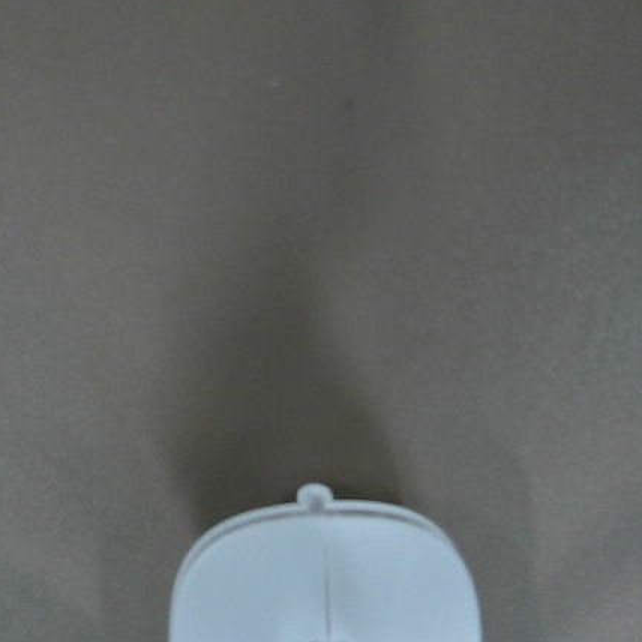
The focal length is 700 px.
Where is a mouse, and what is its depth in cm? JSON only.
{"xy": [318, 605], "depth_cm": 12.0}
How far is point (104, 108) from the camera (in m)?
0.098
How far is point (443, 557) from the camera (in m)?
0.121
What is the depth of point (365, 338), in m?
0.117
